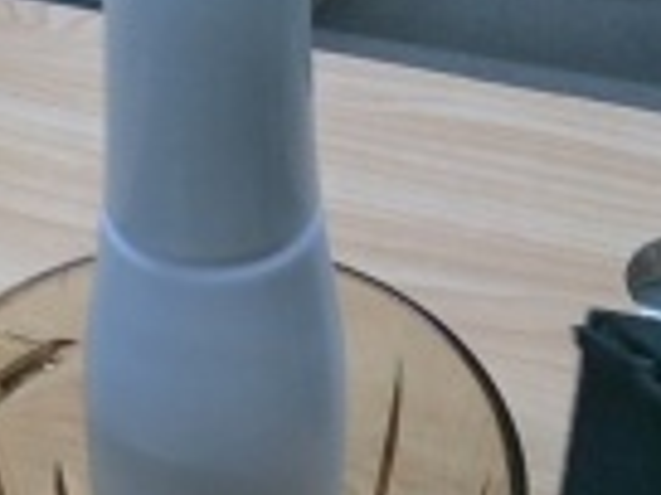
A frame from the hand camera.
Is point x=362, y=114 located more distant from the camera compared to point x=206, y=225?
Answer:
Yes.
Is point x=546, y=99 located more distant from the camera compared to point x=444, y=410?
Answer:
Yes.
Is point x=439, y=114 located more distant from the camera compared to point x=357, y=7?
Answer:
No.
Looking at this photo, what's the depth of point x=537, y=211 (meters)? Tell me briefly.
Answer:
Approximately 0.329 meters.
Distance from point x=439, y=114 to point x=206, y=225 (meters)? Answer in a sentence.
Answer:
I'd say 0.266 meters.
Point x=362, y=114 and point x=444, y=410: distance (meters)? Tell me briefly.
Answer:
Around 0.234 meters.
